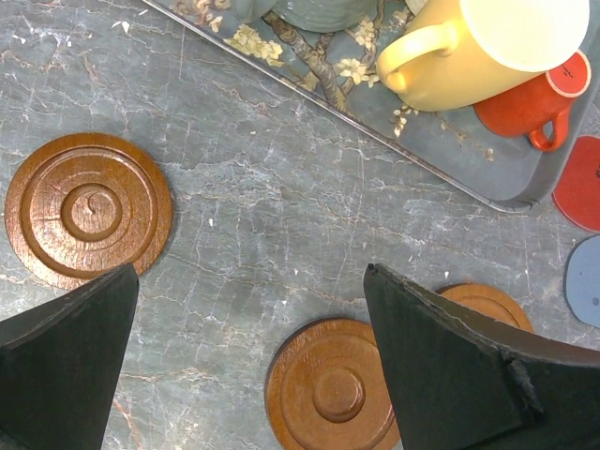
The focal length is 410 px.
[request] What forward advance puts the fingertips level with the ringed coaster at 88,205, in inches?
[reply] 4.2 in forward.
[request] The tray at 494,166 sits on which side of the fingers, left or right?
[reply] Pretty sure it's right.
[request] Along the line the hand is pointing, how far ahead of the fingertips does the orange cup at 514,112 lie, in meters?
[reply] Estimated 0.180 m.
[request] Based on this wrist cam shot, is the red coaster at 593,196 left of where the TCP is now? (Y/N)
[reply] N.
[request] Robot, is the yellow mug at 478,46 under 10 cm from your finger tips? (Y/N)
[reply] N.
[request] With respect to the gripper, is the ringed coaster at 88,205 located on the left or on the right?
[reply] Hmm, left.
